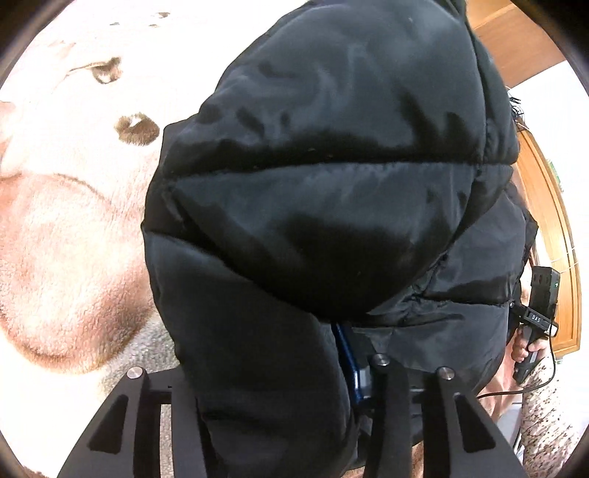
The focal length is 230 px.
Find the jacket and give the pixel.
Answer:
(331, 190)

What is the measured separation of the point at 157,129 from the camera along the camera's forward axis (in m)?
0.126

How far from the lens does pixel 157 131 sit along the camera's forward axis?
126 millimetres

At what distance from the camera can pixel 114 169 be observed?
108 mm

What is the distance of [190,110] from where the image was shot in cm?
14.1

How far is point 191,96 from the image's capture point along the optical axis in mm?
143

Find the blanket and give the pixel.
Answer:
(66, 228)

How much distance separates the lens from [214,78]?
0.511 ft

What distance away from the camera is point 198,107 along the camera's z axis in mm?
144
